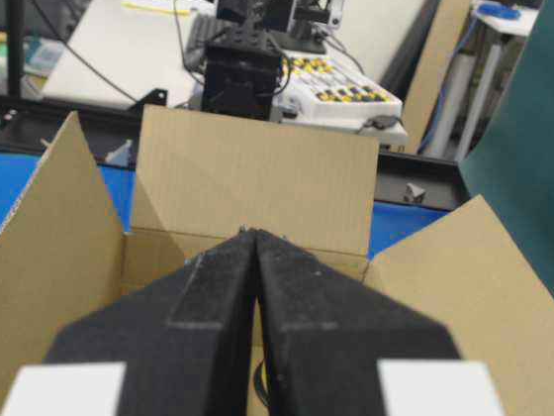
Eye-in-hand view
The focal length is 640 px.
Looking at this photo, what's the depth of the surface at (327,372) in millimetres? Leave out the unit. 74
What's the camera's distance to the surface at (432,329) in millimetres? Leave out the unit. 81
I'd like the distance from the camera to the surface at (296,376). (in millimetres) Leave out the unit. 73
